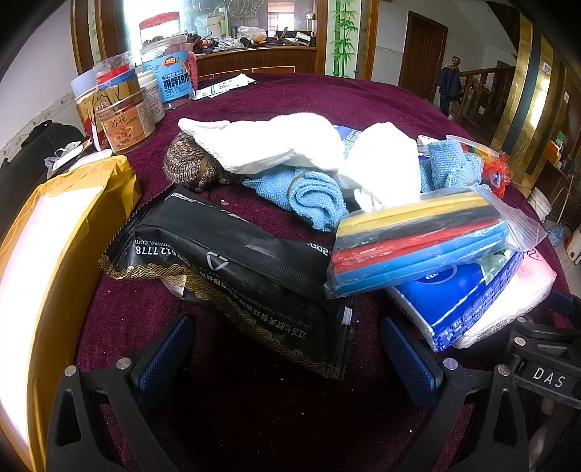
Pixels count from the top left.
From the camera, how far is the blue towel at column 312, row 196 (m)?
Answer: 0.127
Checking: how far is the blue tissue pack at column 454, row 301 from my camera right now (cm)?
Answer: 7.7
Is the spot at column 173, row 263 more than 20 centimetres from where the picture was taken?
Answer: no
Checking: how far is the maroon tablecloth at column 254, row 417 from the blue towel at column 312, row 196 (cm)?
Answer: 12.4
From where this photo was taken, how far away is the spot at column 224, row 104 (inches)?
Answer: 12.9
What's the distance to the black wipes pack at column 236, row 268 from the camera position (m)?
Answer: 0.090
